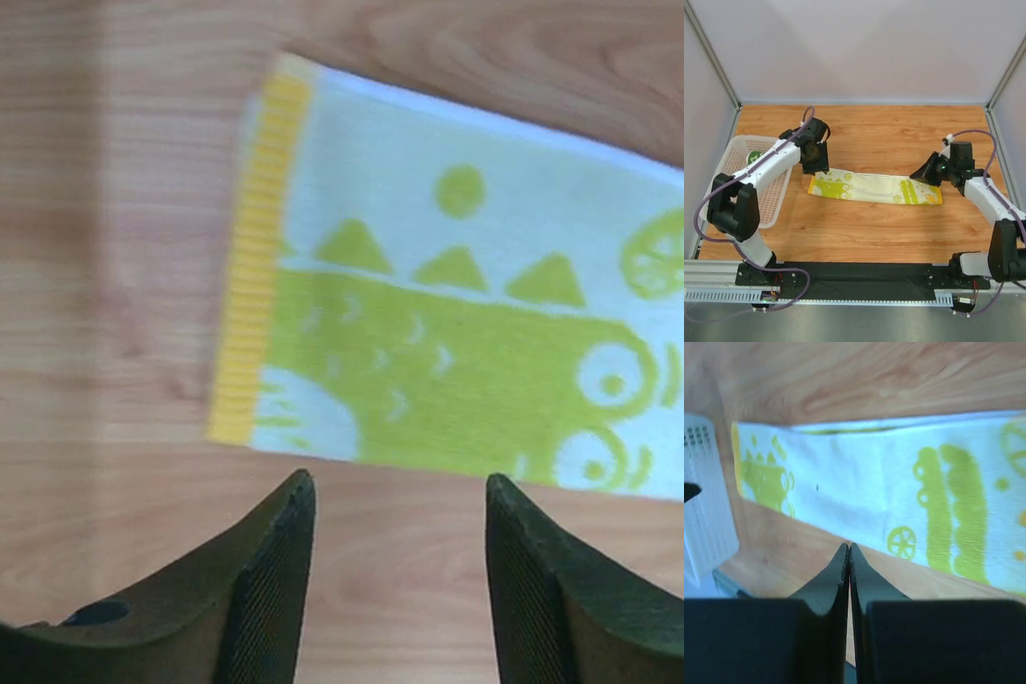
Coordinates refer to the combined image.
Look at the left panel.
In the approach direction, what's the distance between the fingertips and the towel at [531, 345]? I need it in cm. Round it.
8 cm forward.
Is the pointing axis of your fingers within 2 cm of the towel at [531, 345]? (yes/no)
no
